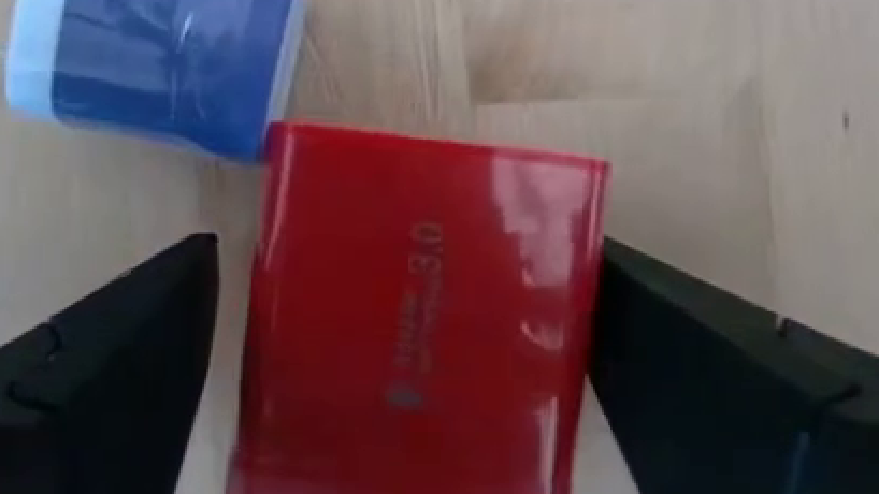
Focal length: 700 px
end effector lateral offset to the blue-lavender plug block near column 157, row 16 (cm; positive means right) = -3
